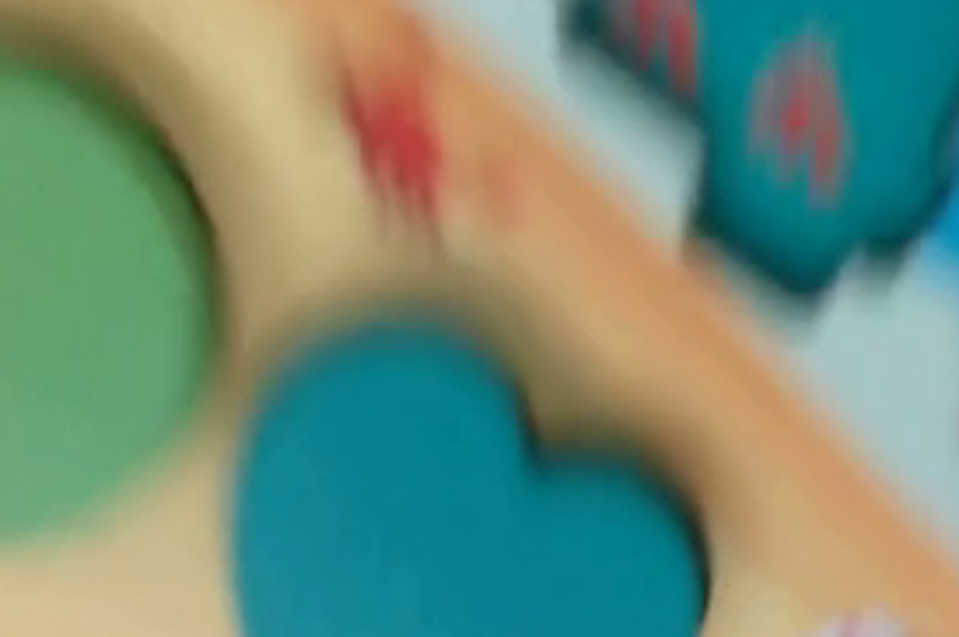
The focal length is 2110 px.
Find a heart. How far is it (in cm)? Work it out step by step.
Position in the image: (449, 547)
Edge pixels: (236, 551), (701, 551)
Size in pixels = 701 − 236 = 465 px
Physical size ≈ 3.6 cm
Distance from the camera = focal length × physical size / size in pixels = 2110 × 3.6 / 465 = 16.3 cm
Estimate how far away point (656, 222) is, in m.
0.158
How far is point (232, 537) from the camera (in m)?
0.165
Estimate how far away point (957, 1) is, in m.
0.152
